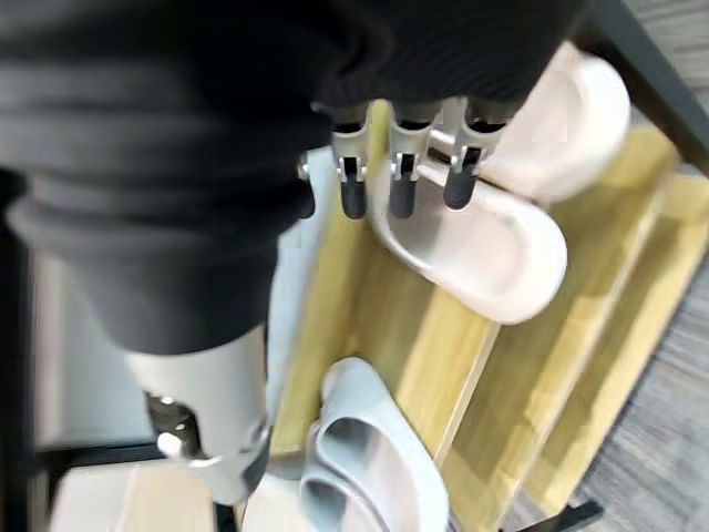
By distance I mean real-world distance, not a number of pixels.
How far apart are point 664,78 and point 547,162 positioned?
0.325 ft

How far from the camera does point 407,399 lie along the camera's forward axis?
376 mm

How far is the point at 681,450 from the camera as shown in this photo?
0.50 m

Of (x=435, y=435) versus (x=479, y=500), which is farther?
(x=479, y=500)

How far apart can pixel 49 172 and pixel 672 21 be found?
0.90 metres

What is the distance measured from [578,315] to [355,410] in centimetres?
27.6

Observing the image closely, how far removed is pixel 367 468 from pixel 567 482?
381 mm

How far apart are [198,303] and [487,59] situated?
0.07 m

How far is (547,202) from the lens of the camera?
0.837 ft

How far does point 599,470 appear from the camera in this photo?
58.9 cm

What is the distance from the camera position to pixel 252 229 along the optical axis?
0.05 metres

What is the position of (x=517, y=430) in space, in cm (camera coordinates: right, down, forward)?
(22.6, 18.9, 43.6)

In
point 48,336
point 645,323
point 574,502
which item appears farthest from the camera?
point 574,502

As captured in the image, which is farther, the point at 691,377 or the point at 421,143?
the point at 691,377

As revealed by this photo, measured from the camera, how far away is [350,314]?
19.73 inches

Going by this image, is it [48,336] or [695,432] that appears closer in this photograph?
[48,336]

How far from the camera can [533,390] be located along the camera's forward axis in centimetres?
42.6

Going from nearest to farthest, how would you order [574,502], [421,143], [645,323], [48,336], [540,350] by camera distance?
1. [421,143]
2. [48,336]
3. [540,350]
4. [645,323]
5. [574,502]

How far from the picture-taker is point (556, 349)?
41.0cm

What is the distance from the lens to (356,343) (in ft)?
1.58

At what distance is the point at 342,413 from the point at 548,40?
1.200 ft

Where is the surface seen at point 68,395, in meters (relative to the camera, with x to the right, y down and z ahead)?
(-0.258, 0.110, 0.330)

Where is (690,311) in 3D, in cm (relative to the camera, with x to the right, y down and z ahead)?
(53.5, 4.9, 52.0)
